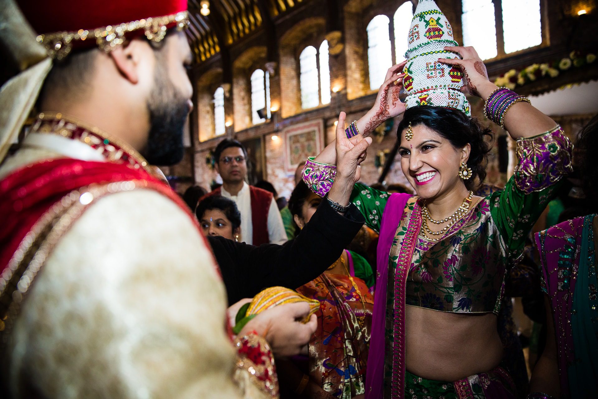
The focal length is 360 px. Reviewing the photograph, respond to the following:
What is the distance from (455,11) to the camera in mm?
8469

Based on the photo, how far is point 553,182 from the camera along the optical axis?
4.52 ft

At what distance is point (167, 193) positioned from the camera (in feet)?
1.99

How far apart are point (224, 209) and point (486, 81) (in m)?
1.86

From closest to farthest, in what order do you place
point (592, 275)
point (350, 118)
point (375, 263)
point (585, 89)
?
point (592, 275)
point (375, 263)
point (585, 89)
point (350, 118)

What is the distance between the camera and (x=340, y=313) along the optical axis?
1.94m

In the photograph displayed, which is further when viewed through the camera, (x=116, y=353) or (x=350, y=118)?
(x=350, y=118)

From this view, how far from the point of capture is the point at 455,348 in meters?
1.51

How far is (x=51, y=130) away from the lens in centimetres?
62

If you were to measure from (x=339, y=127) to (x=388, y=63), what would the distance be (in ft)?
30.0

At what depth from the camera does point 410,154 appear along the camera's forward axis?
176cm

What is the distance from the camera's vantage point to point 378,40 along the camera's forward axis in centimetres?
1020

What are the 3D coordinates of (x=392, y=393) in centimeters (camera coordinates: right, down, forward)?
(41, 85, 160)

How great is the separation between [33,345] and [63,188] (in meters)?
0.21

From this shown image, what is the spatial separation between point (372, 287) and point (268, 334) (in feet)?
5.96

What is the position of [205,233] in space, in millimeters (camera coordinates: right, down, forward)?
(-654, 237, 2541)

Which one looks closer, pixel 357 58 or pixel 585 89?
pixel 585 89

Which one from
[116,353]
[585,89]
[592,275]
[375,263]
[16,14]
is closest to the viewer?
[116,353]

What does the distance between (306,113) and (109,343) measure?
38.2 ft

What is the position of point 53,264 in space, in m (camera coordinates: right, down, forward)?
(-0.33, 0.09, 0.48)

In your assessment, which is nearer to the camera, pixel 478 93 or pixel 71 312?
pixel 71 312

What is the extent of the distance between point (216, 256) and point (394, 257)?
89cm

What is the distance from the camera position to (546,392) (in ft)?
4.75
